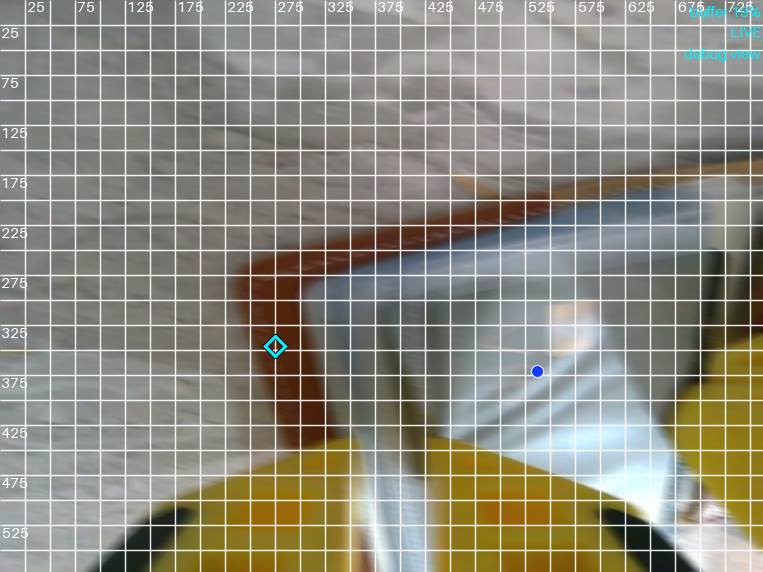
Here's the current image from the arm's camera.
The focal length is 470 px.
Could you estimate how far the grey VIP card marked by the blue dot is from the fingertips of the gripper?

3.3cm.

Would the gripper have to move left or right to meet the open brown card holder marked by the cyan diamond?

Left.

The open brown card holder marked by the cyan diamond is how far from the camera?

8.3cm.

